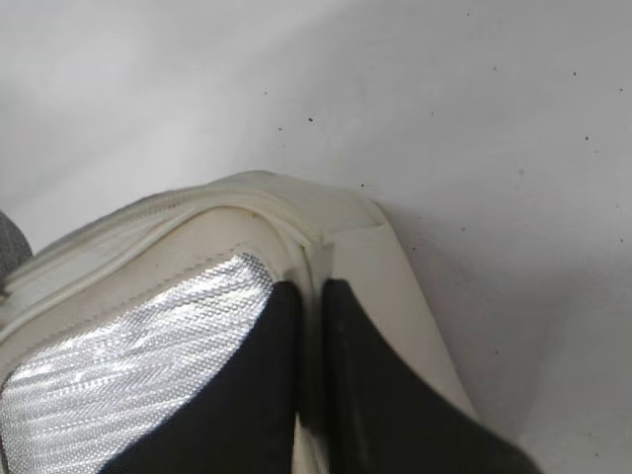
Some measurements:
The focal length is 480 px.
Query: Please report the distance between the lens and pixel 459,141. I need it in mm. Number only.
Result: 240
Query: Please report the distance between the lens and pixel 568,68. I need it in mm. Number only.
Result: 224
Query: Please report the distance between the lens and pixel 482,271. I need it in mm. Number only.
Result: 237
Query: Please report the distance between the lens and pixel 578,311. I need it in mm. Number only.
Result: 223
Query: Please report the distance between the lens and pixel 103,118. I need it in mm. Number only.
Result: 316
